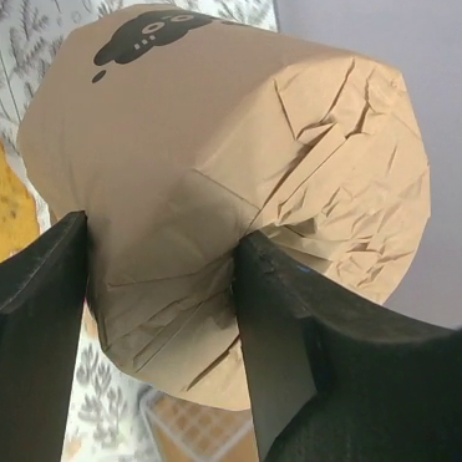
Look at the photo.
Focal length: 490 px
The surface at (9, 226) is 0.025 meters above the tabletop.
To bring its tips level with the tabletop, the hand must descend 0.164 meters.
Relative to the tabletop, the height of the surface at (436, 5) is 0.119 meters.
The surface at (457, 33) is 0.132 meters above the tabletop.
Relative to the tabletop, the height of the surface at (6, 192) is 0.025 meters.
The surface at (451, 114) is 0.130 meters above the tabletop.
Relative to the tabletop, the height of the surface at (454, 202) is 0.133 meters.
